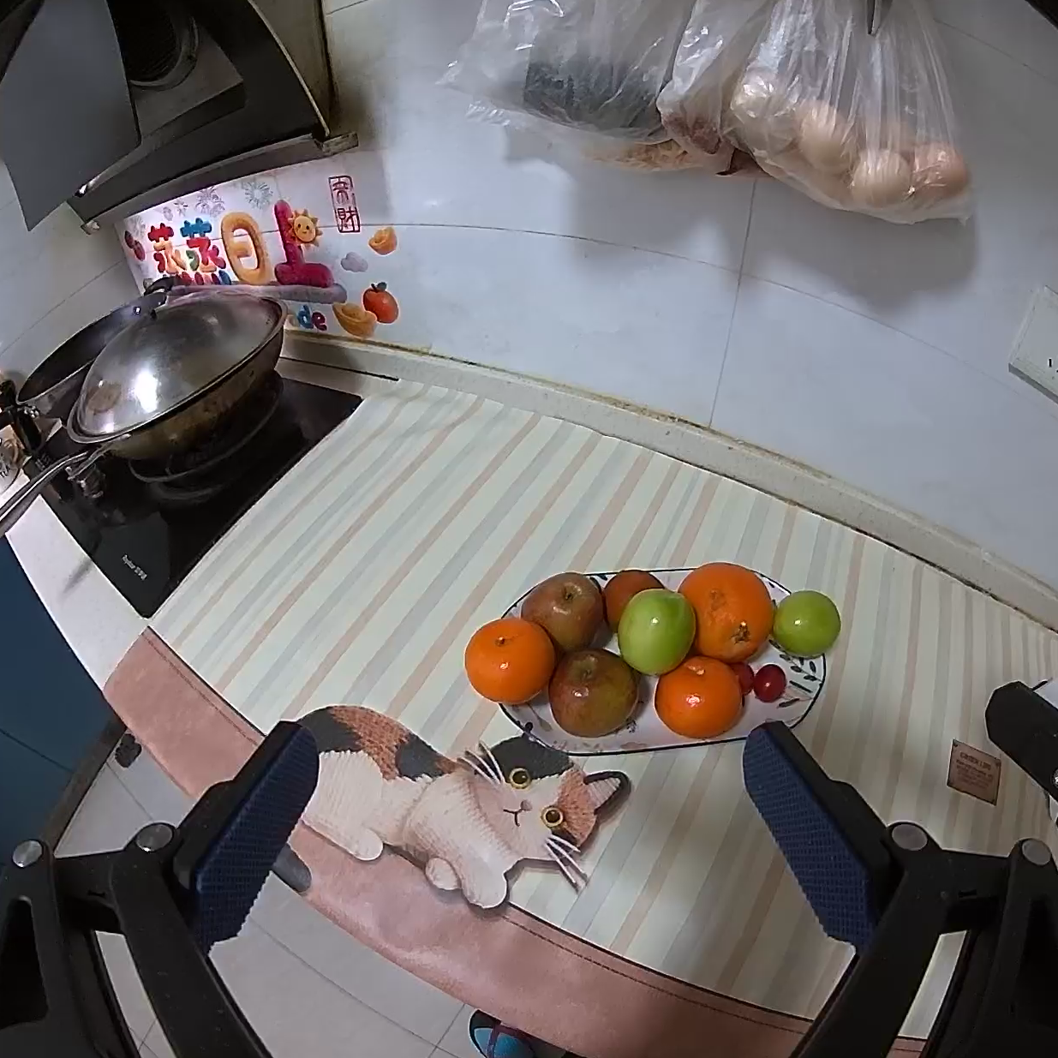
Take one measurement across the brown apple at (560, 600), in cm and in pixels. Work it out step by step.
True size: about 5.5 cm
Edge pixels: (540, 583), (596, 632)
Size in the image = sqrt((596 - 540)^2 + (632 - 583)^2) = 74 px
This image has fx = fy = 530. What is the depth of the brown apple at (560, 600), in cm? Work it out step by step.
Distance from the camera = focal length * true size / size in the image = 530 * 5.5 / 74 = 39.4 cm
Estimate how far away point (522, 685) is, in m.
0.352
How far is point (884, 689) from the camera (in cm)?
39.4
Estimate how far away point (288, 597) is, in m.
0.478
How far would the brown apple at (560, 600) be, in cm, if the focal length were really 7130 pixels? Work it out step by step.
Distance from the camera = focal length * true size / size in the image = 7130 * 5.5 / 74 = 529.9 cm
